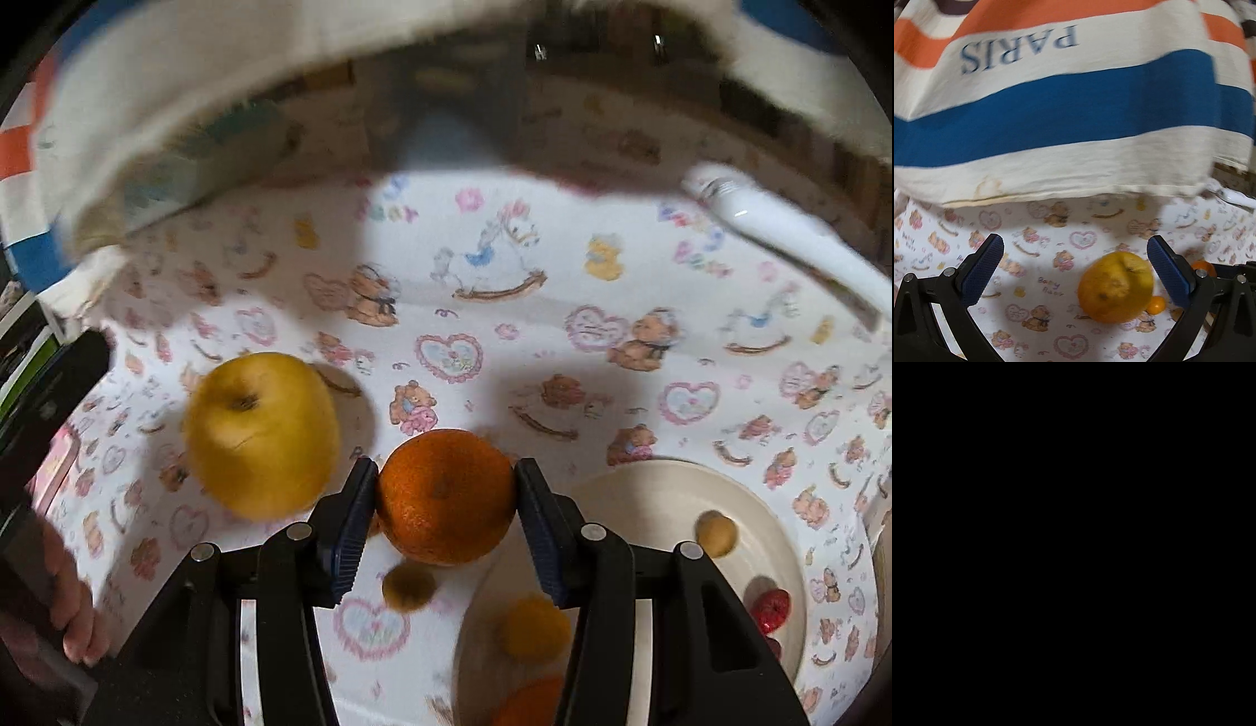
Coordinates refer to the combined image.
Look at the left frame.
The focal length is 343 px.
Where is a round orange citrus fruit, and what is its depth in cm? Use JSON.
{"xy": [446, 497], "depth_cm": 9.9}
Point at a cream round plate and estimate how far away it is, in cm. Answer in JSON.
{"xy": [658, 485], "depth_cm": 14.7}
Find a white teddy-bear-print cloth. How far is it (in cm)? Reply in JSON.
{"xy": [501, 346], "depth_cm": 16.2}
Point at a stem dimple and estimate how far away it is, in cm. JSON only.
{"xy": [245, 402], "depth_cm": 14.1}
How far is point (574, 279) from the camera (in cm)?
12.7
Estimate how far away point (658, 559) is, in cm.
6.5
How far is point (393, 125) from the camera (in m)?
0.120
